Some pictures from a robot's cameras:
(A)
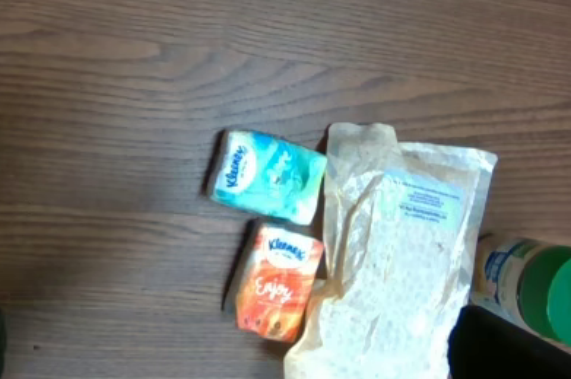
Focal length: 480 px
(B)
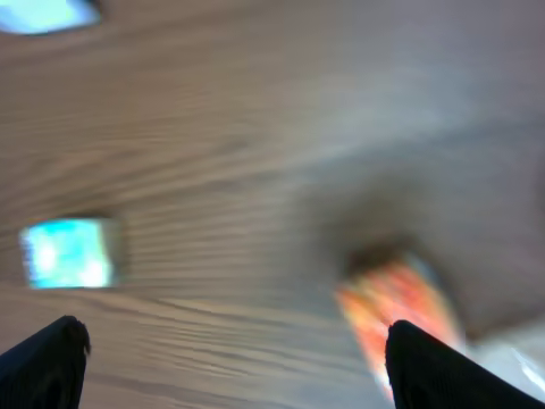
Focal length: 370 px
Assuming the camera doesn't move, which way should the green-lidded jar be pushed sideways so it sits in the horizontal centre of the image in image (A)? left
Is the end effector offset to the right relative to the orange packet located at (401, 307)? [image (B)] no
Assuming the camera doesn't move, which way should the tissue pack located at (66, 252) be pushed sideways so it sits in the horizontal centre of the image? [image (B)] right
